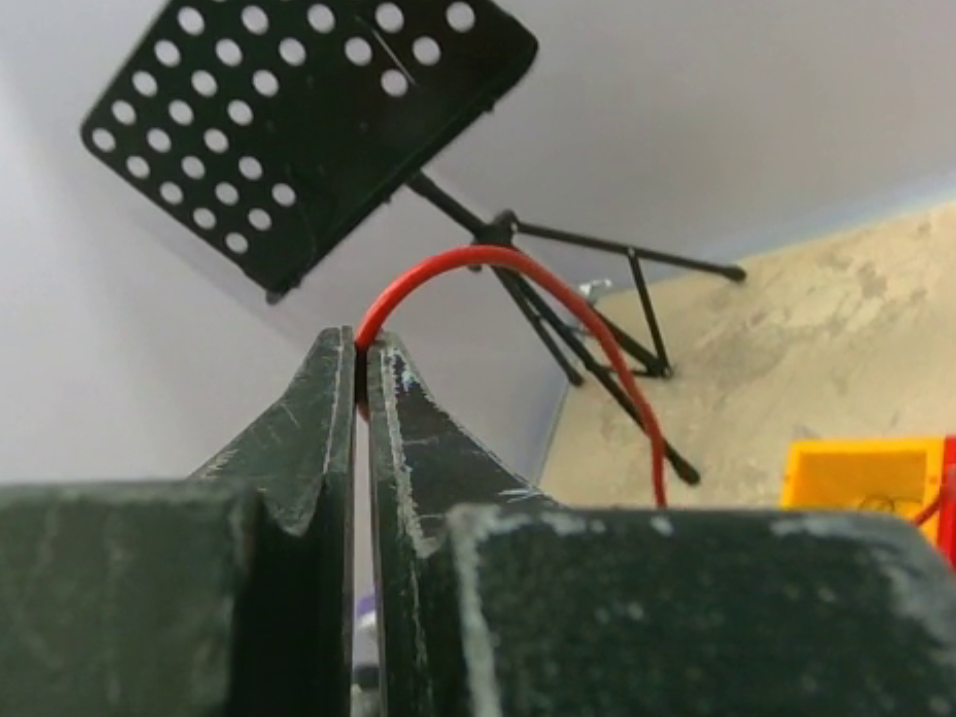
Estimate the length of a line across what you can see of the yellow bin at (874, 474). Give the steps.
Physical size ≈ 11.2 cm
Edges: (786, 476), (940, 476)
Size in pixels = 940 - 786 = 154 px
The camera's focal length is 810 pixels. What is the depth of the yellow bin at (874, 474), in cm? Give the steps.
Depth = focal length · physical size / size in pixels = 810 · 11.2 / 154 = 58.9 cm
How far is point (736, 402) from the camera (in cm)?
84.9
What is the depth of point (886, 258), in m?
0.802
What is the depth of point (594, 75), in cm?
89.3
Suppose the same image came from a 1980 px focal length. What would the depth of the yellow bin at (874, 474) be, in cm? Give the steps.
Depth = focal length · physical size / size in pixels = 1980 · 11.2 / 154 = 144.0 cm
